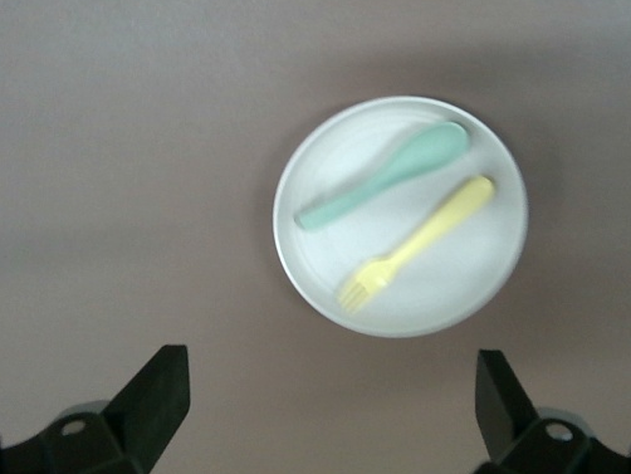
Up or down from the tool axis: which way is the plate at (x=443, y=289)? down
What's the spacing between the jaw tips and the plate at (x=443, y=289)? 26.8 centimeters
